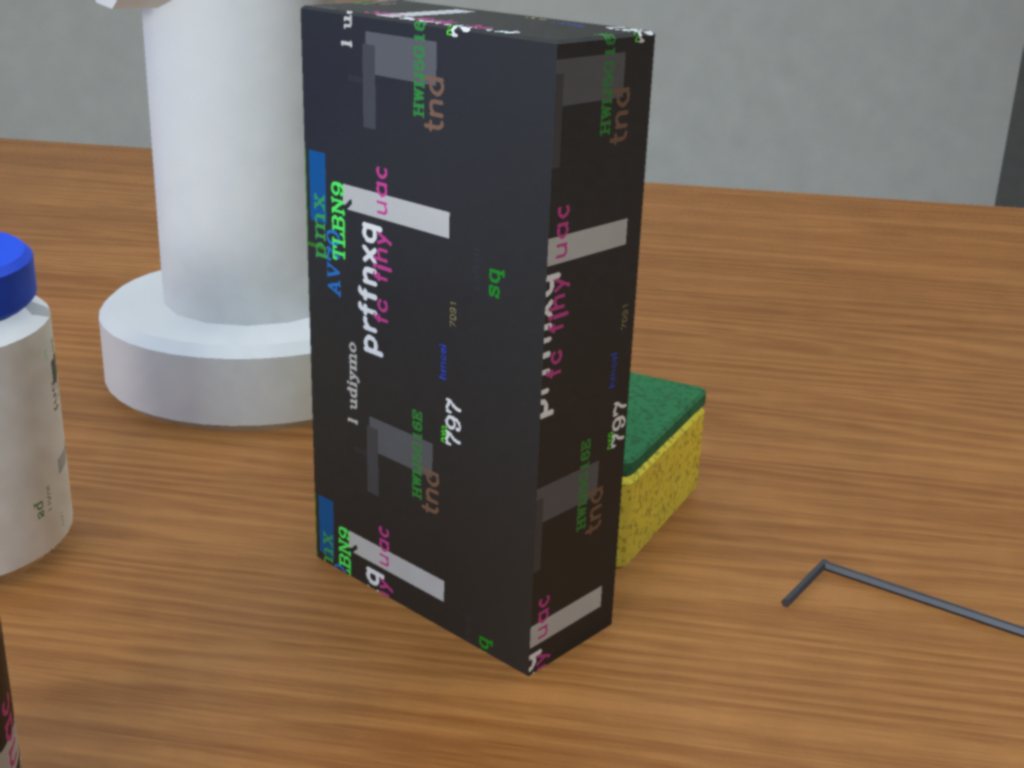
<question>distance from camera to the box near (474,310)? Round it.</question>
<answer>31 centimetres</answer>
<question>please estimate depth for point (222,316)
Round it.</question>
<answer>48 centimetres</answer>
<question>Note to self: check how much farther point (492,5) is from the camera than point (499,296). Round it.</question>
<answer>302 centimetres</answer>
